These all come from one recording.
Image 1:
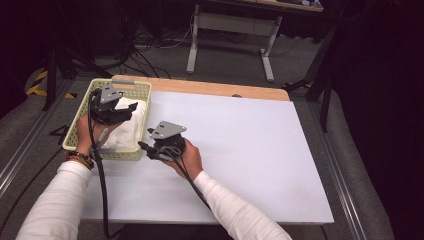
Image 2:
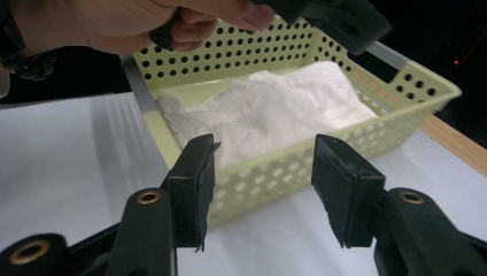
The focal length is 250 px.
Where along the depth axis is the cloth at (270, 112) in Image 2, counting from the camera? approximately 9.9 inches
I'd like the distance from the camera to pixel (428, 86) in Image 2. approximately 10.6 inches
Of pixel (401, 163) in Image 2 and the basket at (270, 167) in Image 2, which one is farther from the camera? pixel (401, 163) in Image 2
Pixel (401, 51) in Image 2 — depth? approximately 51.1 inches
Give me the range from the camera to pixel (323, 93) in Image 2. approximately 11.7 inches
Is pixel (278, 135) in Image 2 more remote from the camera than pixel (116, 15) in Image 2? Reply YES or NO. YES
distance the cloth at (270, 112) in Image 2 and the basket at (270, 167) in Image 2 approximately 3.9 inches
